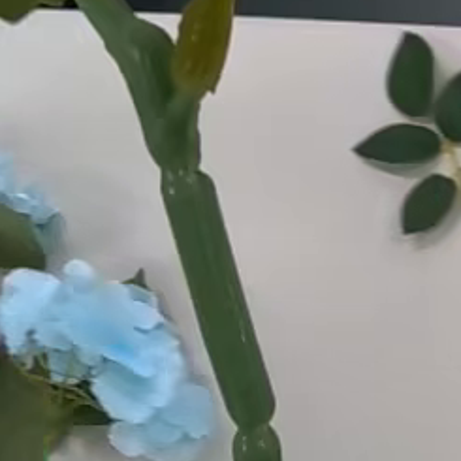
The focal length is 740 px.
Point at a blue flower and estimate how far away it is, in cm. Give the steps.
Location: (123, 347)
Edges: (20, 269), (207, 436)
Apparent size = sqrt((207 - 20)**2 + (436 - 269)**2) = 251 px
Actual size ~ 15.6 cm
Distance = focal length * actual size / apparent size = 740 * 15.6 / 251 = 46.0 cm
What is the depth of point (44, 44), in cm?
70.0
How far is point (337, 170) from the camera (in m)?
0.498
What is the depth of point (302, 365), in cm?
45.0
